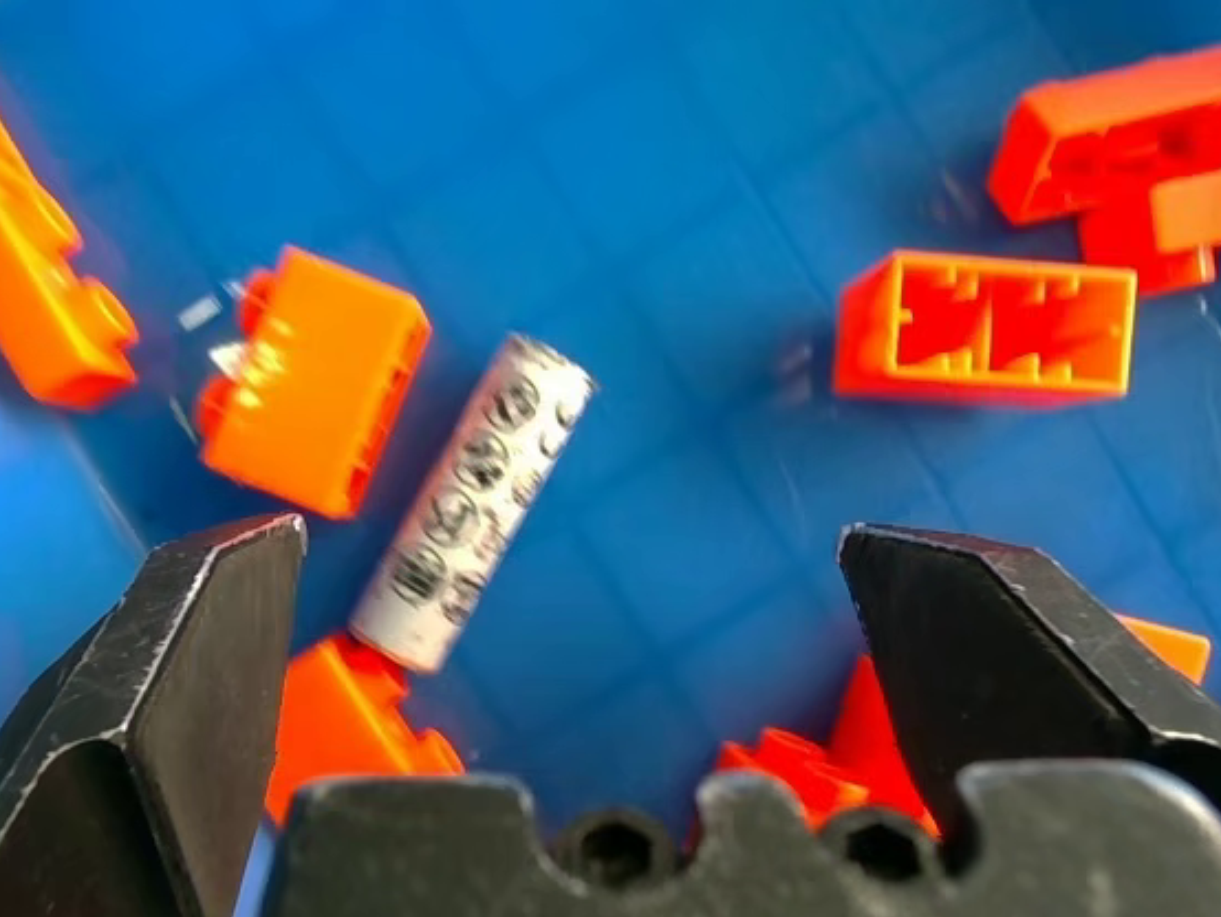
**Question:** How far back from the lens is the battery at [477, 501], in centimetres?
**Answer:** 13.0cm

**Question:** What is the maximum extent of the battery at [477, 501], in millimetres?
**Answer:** 52mm

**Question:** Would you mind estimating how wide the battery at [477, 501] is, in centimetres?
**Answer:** 1.5cm

